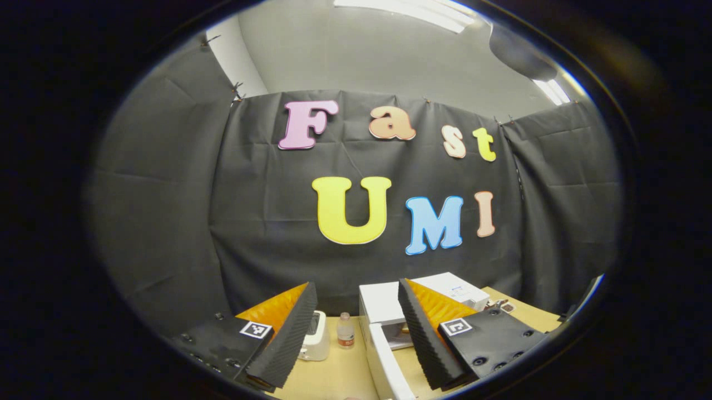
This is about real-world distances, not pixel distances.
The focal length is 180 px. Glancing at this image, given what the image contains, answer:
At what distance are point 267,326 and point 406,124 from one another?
1.073m

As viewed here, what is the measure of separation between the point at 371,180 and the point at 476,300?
0.737 m

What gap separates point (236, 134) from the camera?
73.0cm

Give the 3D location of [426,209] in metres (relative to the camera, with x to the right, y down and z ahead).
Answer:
(0.361, 0.036, 0.849)

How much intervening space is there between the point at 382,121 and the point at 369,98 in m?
0.219

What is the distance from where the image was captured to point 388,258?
78.9cm

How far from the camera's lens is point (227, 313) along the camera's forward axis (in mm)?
535

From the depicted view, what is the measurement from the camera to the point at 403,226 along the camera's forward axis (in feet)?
2.708

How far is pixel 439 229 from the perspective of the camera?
845mm

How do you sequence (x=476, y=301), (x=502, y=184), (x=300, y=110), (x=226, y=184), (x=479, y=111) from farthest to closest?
(x=479, y=111), (x=502, y=184), (x=300, y=110), (x=226, y=184), (x=476, y=301)

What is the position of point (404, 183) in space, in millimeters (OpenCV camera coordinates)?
(244, -112, 854)

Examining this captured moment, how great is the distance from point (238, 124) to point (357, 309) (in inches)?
50.31

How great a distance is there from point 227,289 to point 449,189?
132.2 centimetres

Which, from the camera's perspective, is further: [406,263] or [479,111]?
[479,111]

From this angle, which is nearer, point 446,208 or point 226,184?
point 226,184

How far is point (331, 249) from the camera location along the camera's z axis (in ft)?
2.450

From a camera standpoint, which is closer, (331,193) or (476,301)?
(476,301)

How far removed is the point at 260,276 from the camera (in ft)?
2.174

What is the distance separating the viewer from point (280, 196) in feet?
2.430

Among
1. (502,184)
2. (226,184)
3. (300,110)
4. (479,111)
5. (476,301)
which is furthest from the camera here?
(479,111)

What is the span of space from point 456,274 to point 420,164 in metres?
0.743

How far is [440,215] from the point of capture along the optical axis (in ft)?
2.811

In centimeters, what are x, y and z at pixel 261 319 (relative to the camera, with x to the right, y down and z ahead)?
(-6.1, 8.5, 7.9)
